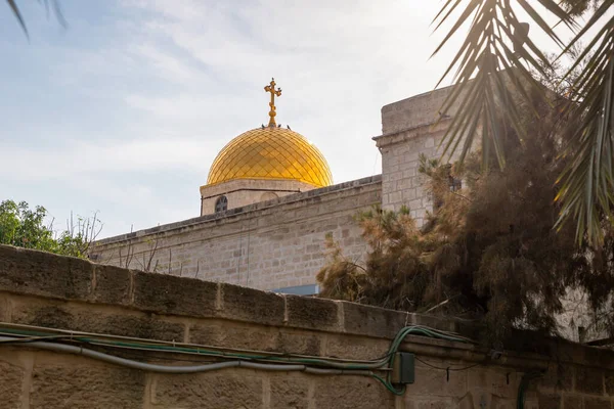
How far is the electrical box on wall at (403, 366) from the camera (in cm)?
451.2
